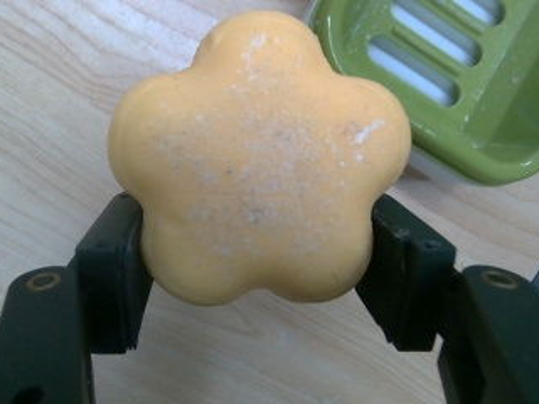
Query: How wide do my fingers need to spread to hold the orange flower-shaped soap?
Result: 60 millimetres
Query: Which of the two, the orange flower-shaped soap or the dish, is further from the camera?
Result: the dish
Query: Compute the norm of the vector from the dish at (512, 133) to the orange flower-shaped soap at (260, 159).
Result: 112 millimetres
